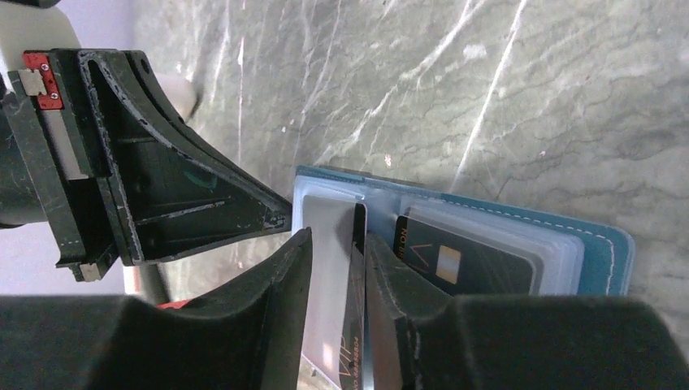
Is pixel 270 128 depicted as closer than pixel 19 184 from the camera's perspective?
No

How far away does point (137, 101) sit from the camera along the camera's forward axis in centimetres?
15.4

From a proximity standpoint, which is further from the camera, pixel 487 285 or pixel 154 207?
pixel 154 207

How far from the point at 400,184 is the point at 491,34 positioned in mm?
63

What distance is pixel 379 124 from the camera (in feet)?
0.517

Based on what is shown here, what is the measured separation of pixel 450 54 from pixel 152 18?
537 millimetres

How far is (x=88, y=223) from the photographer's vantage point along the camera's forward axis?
0.511 ft

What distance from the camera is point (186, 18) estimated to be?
1.244ft

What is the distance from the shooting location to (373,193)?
5.71 inches

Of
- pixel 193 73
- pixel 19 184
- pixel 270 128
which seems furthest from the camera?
pixel 193 73

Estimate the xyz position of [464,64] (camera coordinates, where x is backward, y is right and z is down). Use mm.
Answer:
(-124, 40, -46)

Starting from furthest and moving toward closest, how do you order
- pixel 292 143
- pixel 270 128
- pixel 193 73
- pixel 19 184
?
pixel 193 73 → pixel 270 128 → pixel 292 143 → pixel 19 184

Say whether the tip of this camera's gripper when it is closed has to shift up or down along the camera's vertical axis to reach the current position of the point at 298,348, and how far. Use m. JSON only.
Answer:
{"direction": "down", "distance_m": 0.030}

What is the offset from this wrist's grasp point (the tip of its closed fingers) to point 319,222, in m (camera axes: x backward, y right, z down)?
(-0.018, -0.009, -0.005)

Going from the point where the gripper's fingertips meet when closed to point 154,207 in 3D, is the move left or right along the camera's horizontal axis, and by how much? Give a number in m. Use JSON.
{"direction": "left", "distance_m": 0.093}

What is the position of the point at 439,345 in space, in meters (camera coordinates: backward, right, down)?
(-0.037, 0.009, 0.016)

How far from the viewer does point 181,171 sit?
17.4 centimetres

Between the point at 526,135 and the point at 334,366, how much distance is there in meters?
0.127

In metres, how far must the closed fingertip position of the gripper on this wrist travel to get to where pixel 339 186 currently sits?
0.025

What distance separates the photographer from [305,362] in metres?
0.210

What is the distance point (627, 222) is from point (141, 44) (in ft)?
2.251

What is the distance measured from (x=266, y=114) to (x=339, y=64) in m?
0.082

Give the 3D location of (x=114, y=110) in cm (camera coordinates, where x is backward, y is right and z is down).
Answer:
(-15.3, -10.3, -3.6)

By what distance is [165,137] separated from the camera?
0.524ft

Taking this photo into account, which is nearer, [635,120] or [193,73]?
[635,120]

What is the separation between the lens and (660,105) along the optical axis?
0.084 m

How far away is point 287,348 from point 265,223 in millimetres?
114
